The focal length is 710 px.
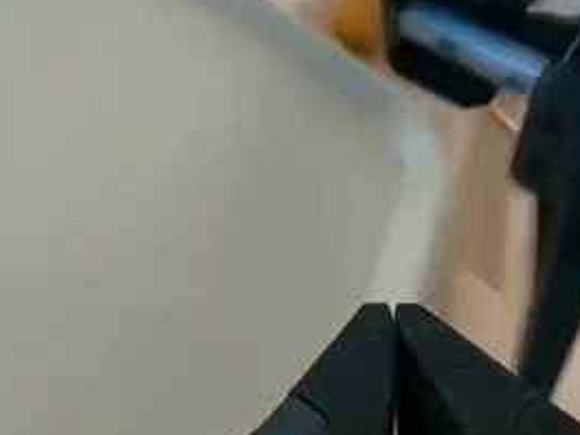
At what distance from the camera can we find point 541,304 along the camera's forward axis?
0.503 ft

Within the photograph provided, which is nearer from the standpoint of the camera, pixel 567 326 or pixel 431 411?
pixel 431 411

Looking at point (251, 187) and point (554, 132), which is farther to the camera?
point (251, 187)

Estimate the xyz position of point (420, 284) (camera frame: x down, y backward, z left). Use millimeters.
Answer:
(37, -395, -74)

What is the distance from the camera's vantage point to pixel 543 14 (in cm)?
17.8

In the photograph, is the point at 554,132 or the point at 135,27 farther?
the point at 135,27

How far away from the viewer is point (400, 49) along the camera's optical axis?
0.204 m

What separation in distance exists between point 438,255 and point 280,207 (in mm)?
117

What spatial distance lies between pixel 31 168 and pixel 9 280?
0.064m

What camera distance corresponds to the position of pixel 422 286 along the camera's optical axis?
43.2 centimetres

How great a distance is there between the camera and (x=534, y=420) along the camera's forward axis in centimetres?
6.7

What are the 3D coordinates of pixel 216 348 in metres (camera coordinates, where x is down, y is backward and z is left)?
(0.060, -0.333, 0.033)

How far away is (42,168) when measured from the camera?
0.348 metres

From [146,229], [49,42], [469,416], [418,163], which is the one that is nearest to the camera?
[469,416]

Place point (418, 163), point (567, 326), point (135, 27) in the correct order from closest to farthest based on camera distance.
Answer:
point (567, 326), point (135, 27), point (418, 163)

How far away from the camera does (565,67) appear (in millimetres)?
157

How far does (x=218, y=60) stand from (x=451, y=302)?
8.43 inches

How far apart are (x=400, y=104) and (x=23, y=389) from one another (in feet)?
1.068

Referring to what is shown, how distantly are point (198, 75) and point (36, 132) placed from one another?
0.120 metres

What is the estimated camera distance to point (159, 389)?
307mm

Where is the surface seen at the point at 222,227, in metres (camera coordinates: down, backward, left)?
(0.005, -0.381, 0.035)

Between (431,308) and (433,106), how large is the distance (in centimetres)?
20.9

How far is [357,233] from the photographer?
1.406 feet
